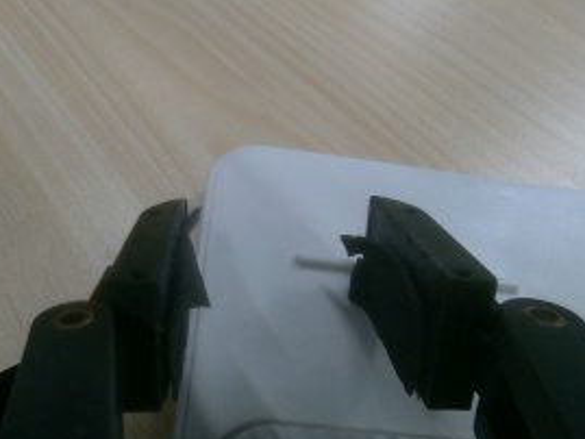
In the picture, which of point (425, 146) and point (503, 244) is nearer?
point (503, 244)

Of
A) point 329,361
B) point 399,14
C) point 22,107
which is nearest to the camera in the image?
point 329,361

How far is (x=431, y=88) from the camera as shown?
0.19 m

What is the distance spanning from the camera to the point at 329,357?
8.8 centimetres

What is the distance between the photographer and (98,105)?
0.497 feet

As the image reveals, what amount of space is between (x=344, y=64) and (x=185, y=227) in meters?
0.12

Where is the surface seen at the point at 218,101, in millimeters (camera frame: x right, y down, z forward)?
(-26, -42, 164)

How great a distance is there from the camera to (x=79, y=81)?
0.16 m

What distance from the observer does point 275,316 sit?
9.1 cm

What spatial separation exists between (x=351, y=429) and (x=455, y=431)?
0.02 meters

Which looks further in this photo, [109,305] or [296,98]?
[296,98]

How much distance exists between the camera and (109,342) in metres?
0.06

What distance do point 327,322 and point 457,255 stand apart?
0.03m

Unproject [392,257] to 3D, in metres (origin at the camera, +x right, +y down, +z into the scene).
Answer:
(0.017, 0.007, 0.087)

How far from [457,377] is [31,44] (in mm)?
172

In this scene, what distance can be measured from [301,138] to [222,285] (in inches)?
3.23

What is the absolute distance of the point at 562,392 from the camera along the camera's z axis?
5.7 centimetres

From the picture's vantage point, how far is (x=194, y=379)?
8.1cm

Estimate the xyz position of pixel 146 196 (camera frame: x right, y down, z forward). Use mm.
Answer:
(-43, -7, 135)

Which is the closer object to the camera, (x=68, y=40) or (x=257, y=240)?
(x=257, y=240)

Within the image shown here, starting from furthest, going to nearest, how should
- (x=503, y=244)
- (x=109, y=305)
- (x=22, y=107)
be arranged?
(x=22, y=107), (x=503, y=244), (x=109, y=305)

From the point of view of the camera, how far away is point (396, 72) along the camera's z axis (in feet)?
0.64

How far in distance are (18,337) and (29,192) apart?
43mm
